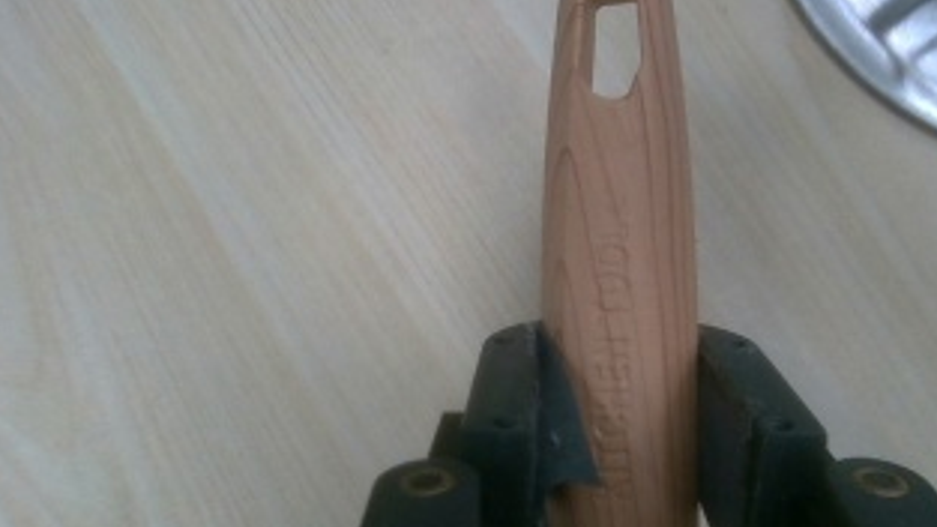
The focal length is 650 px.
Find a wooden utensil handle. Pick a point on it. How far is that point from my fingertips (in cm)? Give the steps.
Where the fingertips would meet: at (603, 381), depth ≈ 11.2 cm
Wooden utensil handle: at (624, 199), depth ≈ 9.0 cm
Ahead = object depth − fingertip depth = 9.0 − 11.2 = -2.2 cm
Right of the fingertips ≈ 0.1 cm
Down from the fingertips ≈ -2.7 cm
Total distance = √(ahead² + right² + down²) = √((-2.2)² + 0.1² + (-2.7)²) = 3.5 cm
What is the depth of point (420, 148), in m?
0.14
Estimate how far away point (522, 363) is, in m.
0.09
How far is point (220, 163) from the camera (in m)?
0.14
